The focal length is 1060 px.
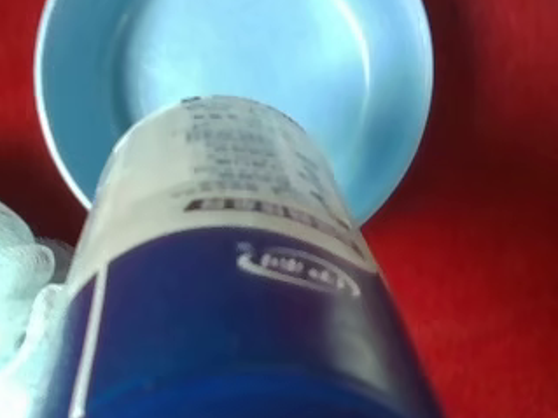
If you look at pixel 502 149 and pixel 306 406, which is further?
pixel 502 149

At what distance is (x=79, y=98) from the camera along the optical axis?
318mm

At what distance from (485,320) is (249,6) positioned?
0.426 ft

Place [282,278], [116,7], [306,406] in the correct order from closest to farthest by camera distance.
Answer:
[306,406] → [282,278] → [116,7]

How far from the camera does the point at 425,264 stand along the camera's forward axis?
14.08 inches

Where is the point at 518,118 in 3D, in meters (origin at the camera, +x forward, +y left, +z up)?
(0.354, -0.078, 0.029)

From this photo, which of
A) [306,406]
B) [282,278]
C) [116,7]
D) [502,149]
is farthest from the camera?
[502,149]

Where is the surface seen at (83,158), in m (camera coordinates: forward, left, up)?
(0.310, 0.058, 0.015)

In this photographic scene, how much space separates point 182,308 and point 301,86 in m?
0.252

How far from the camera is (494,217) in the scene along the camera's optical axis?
0.356m

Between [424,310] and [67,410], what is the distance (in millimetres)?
273

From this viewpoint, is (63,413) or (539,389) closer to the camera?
(63,413)

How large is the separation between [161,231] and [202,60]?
0.762 ft

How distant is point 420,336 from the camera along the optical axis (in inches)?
14.16

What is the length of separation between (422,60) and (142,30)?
0.313ft

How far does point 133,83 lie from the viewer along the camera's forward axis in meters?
0.346

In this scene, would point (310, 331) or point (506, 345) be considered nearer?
point (310, 331)

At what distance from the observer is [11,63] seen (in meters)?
0.353

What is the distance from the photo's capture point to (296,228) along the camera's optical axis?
123 mm

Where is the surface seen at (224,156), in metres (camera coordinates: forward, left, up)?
(0.147, 0.008, 0.007)

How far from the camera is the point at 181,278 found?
0.108 metres

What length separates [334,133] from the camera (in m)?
0.347

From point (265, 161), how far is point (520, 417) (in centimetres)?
24.1
